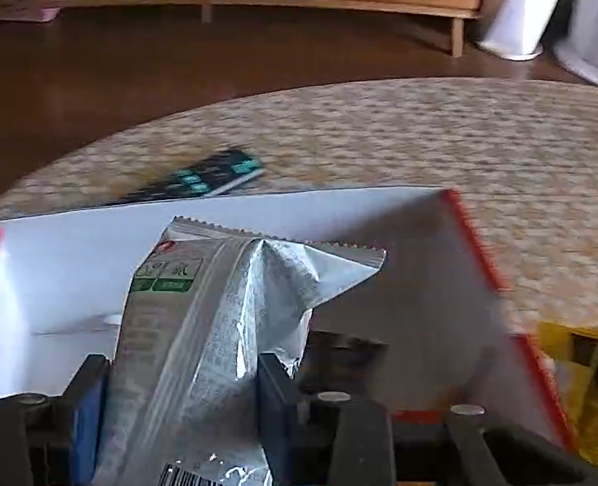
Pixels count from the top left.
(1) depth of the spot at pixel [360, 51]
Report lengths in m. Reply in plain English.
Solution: Somewhere near 1.760 meters.
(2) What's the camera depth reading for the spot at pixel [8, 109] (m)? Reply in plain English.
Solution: It's roughly 1.461 meters from the lens.
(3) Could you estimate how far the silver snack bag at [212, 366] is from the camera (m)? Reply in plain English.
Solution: About 0.131 meters.
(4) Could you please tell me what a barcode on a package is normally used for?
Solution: It is normally scanned to identify the product, such as at a shop checkout.
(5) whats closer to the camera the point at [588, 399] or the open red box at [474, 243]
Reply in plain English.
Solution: The point at [588, 399].
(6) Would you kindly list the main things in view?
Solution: A shiny silver packet held by a dark gripper, an open box with red edges, a dark object with teal markings, a yellow item and a patterned tabletop are in view.
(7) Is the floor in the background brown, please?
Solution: Yes, it is brown.
